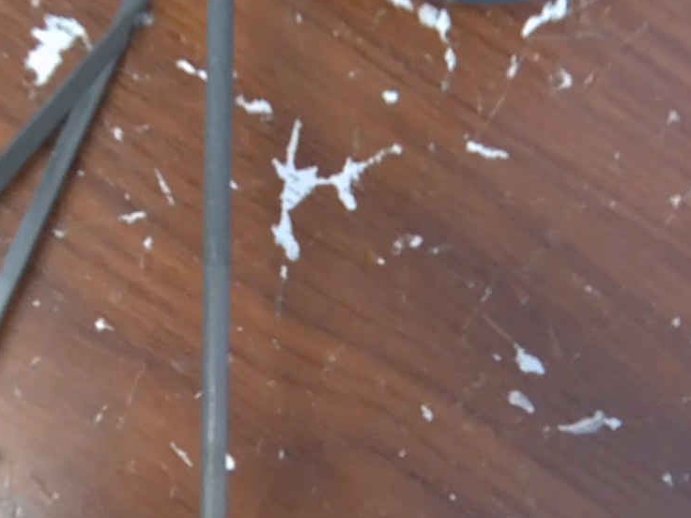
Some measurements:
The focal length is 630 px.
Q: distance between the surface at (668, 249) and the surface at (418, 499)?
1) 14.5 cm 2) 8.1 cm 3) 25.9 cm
2
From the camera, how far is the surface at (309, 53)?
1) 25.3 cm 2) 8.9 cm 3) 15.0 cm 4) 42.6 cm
3
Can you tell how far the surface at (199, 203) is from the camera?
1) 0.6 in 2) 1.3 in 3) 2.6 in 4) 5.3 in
4
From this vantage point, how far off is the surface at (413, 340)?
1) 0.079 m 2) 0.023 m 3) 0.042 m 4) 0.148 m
4
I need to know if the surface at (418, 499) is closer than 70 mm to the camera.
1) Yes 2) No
2
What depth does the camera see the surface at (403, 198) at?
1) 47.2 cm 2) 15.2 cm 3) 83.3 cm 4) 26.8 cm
2
